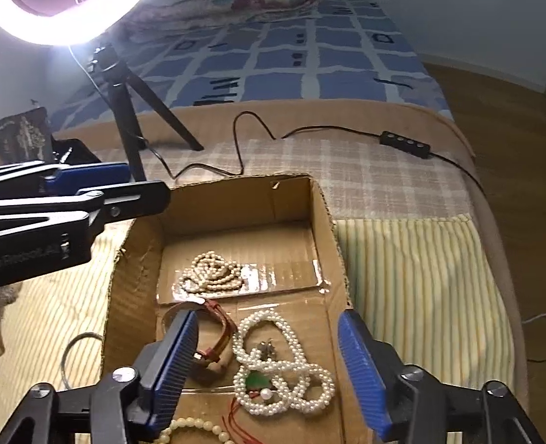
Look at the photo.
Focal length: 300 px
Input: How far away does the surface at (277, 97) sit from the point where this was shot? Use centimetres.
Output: 50.0 cm
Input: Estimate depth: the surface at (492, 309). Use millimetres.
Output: 213 mm
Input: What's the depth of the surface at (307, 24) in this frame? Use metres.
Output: 0.790 m
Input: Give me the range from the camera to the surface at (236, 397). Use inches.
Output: 7.8 in
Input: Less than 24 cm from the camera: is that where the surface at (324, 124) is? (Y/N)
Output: N
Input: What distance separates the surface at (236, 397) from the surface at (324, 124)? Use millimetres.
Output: 358 mm
